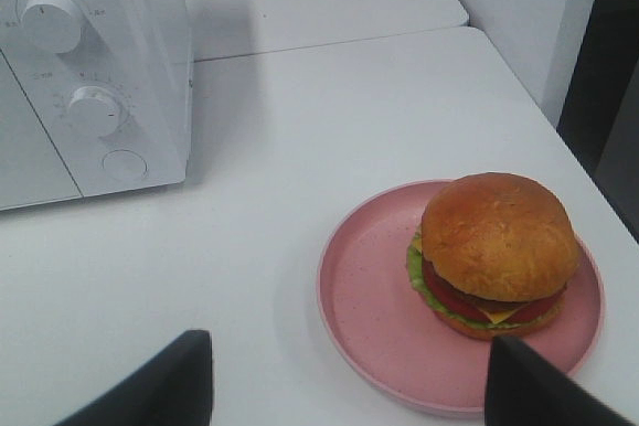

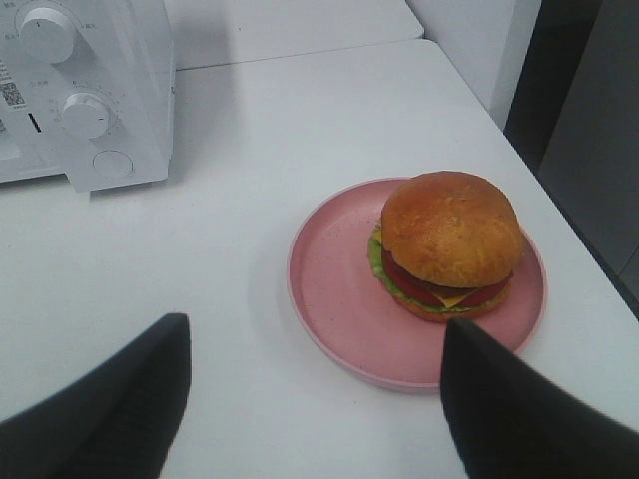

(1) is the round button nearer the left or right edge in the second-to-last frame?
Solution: left
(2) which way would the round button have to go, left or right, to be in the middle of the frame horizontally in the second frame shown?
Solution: right
